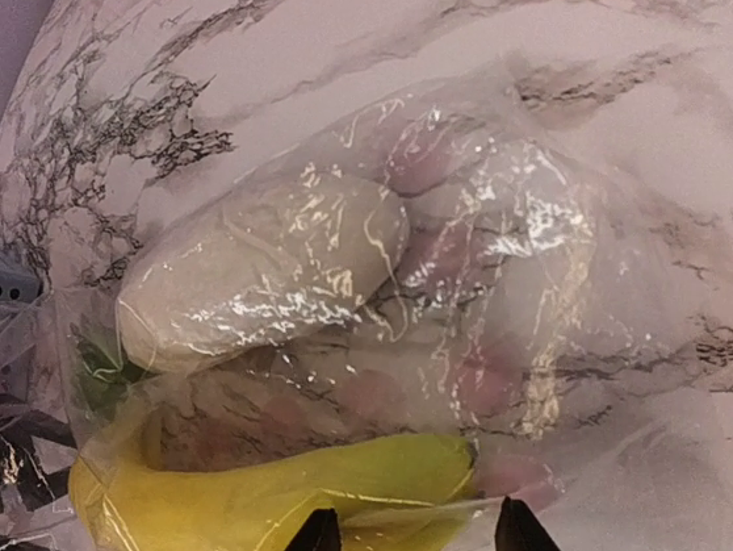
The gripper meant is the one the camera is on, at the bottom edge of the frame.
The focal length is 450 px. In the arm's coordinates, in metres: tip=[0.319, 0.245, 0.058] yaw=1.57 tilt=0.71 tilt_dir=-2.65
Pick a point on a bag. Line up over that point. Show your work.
Bag: pixel (523, 249)
Spot straight below the gripper: (447, 498)
Gap right in the picture ≈ 0.019 m
Gap up in the picture ≈ 0.073 m
Picture right, in the arm's axes = (cos(yaw), sin(yaw)) = (cos(1.57), sin(1.57)) = (0.001, 1.000)
Picture up, in the arm's axes = (-sin(yaw), cos(yaw)) = (-1.000, 0.001)
Move = gap right × picture right + gap up × picture up = 0.019 × (0.001, 1.000) + 0.073 × (-1.000, 0.001) = (-0.073, 0.019) m
New position = tip + move = (0.319, 0.245) + (-0.073, 0.019) = (0.246, 0.264) m
Length of the move = √((-0.073)² + 0.019²) = 0.075 m
Already lined up (within 0.02 m)? 0.075 ≥ 0.02, so no
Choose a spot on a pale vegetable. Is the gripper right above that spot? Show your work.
Pale vegetable: pixel (260, 288)
Spot straight below the gripper: (447, 498)
Gap right in the picture ≈ -0.054 m
Gap up in the picture ≈ 0.059 m
Picture right, in the arm's axes = (cos(yaw), sin(yaw)) = (cos(1.57), sin(1.57)) = (0.001, 1.000)
Picture up, in the arm's axes = (-sin(yaw), cos(yaw)) = (-1.000, 0.001)
Move = gap right × picture right + gap up × picture up = -0.054 × (0.001, 1.000) + 0.059 × (-1.000, 0.001) = (-0.059, -0.054) m
New position = tip + move = (0.319, 0.245) + (-0.059, -0.054) = (0.260, 0.191) m
Length of the move = √((-0.059)² + (-0.054)²) = 0.080 m
Lined up (within 0.02 m)? 0.080 ≥ 0.02, so no
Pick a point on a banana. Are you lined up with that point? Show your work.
Banana: pixel (287, 499)
Spot straight below the gripper: (447, 498)
Gap right in the picture ≈ -0.029 m
Gap up in the picture ≈ 0.004 m
Picture right, in the arm's axes = (cos(yaw), sin(yaw)) = (cos(1.57), sin(1.57)) = (0.001, 1.000)
Picture up, in the arm's axes = (-sin(yaw), cos(yaw)) = (-1.000, 0.001)
Move = gap right × picture right + gap up × picture up = -0.029 × (0.001, 1.000) + 0.004 × (-1.000, 0.001) = (-0.004, -0.029) m
New position = tip + move = (0.319, 0.245) + (-0.004, -0.029) = (0.315, 0.216) m
Length of the move = √((-0.004)² + (-0.029)²) = 0.029 m
Lined up (within 0.02 m)? 0.029 ≥ 0.02, so no
